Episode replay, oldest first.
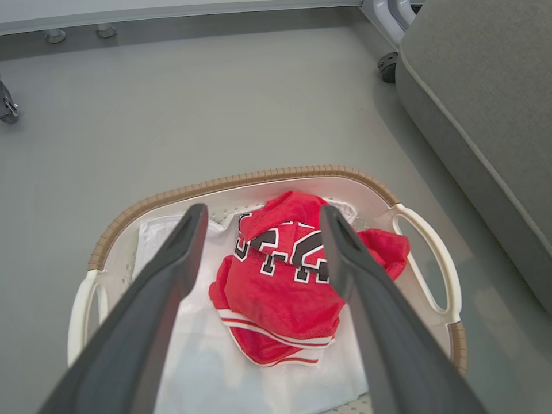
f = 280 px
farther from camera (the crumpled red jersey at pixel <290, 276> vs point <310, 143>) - Point <310, 143>
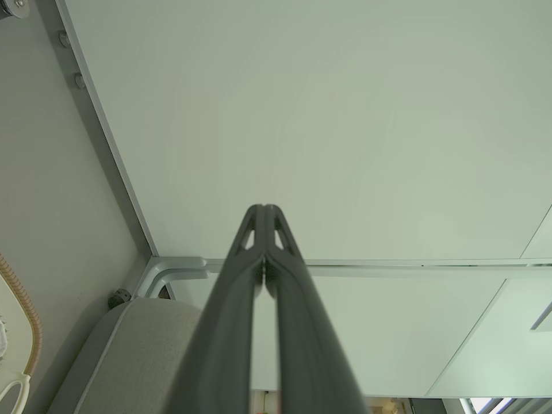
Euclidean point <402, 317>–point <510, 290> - 0.342 m
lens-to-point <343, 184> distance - 0.719 m
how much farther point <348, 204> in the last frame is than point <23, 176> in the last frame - 0.267 m
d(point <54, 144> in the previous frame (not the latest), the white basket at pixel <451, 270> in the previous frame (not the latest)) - 0.532 m
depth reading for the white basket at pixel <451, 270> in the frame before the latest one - 0.246 m
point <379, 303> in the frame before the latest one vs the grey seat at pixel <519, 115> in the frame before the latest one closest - Point <379, 303> in the frame before the latest one
